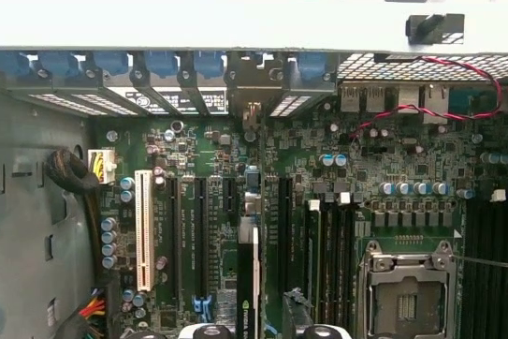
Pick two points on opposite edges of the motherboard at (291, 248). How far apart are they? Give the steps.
Real span ~ 27.1 cm
Opposite edges: (111, 270), (465, 228)
Span in pixels = sqrt((465 - 111)**2 + (270 - 228)**2) = 356 px
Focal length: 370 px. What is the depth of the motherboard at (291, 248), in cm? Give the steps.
Distance from the camera = focal length * real span / span in pixels = 370 * 27.1 / 356 = 28.2 cm
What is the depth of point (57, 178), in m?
0.205
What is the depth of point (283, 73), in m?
0.158
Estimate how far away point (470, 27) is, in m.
0.121
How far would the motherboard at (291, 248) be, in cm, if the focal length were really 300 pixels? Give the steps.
Distance from the camera = focal length * real span / span in pixels = 300 * 27.1 / 356 = 22.8 cm
